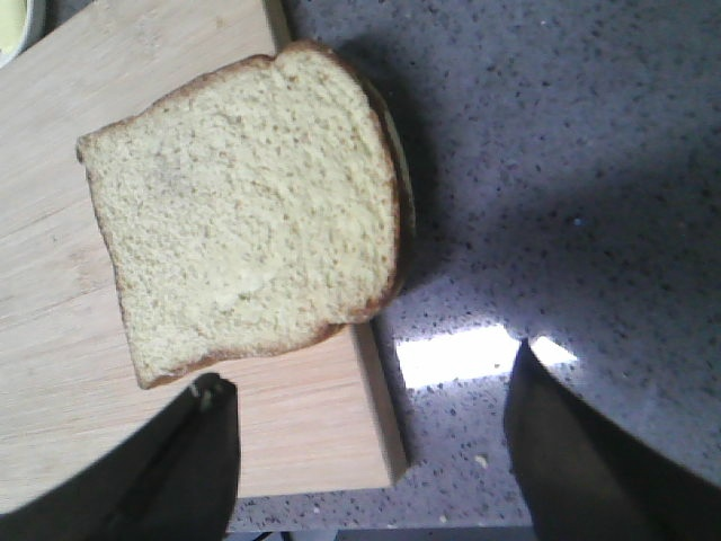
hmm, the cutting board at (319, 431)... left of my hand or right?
Left.

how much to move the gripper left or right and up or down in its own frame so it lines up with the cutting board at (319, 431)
Left 1.9 cm, down 7.5 cm.

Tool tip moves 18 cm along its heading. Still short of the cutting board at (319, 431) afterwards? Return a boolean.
False

